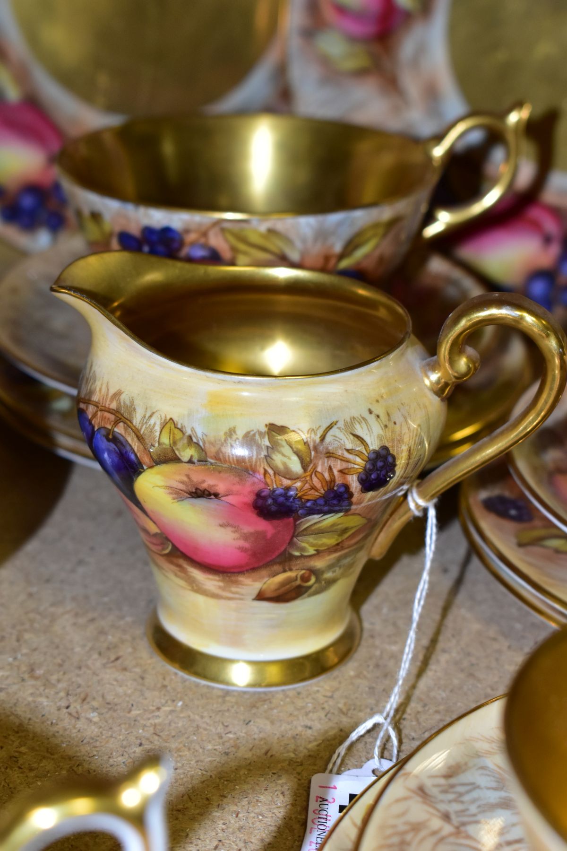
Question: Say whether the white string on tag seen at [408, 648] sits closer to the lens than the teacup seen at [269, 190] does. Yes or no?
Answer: Yes

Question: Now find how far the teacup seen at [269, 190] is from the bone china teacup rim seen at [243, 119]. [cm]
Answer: Approximately 2.0 cm

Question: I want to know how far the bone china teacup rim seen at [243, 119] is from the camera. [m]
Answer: Approximately 0.383 m

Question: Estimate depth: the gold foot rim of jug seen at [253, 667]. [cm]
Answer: Approximately 29.2 cm

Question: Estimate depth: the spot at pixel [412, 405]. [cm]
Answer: Approximately 26.7 cm

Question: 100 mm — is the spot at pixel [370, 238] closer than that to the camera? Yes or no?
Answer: No

